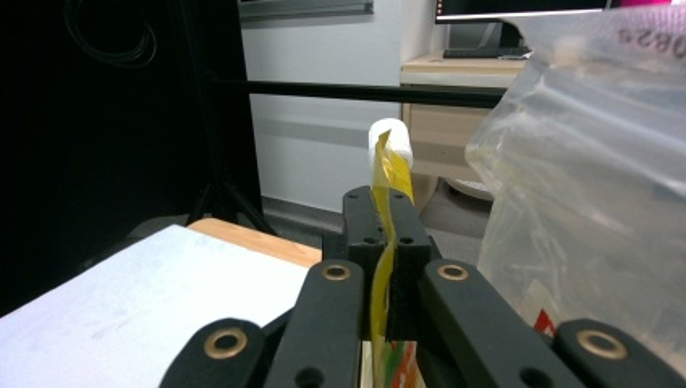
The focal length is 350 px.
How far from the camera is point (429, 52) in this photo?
149.0cm

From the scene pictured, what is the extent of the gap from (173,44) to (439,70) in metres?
0.94

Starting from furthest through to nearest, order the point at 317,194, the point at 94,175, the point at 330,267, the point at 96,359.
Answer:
1. the point at 317,194
2. the point at 94,175
3. the point at 96,359
4. the point at 330,267

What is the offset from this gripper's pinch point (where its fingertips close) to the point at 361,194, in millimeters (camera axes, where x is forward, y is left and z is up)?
(11, 2, 6)

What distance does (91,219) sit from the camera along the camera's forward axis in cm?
126.2

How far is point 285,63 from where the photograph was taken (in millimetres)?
1416

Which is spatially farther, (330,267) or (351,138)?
(351,138)

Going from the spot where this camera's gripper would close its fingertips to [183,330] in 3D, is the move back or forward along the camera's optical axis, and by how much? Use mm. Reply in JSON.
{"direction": "forward", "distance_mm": 233}

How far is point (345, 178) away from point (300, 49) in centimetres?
55.4

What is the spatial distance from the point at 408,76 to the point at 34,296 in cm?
150.0

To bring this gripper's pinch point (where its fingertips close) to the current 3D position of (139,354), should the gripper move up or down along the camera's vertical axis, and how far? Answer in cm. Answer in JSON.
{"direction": "down", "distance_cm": 14.2}

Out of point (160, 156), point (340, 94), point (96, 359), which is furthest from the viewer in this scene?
point (160, 156)

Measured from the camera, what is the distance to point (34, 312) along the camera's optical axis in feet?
1.24

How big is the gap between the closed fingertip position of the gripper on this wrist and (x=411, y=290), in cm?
3.5

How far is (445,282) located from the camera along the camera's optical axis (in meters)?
0.07

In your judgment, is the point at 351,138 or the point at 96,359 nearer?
the point at 96,359

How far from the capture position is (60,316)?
370 millimetres

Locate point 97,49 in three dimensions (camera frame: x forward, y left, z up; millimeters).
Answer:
(1097, 768, 455)

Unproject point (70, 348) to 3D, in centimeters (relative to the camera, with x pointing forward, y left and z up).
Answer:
(33.2, 25.9, -14.8)

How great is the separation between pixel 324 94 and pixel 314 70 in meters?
0.35

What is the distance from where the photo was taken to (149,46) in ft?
4.00

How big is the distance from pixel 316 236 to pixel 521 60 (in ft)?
3.52

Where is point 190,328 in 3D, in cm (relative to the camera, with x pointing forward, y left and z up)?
(34.7, 15.1, -13.5)

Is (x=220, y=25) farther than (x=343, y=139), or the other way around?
(x=343, y=139)

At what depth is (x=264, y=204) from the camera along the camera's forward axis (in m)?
1.80

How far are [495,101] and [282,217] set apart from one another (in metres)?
1.18

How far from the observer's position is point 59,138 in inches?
43.03
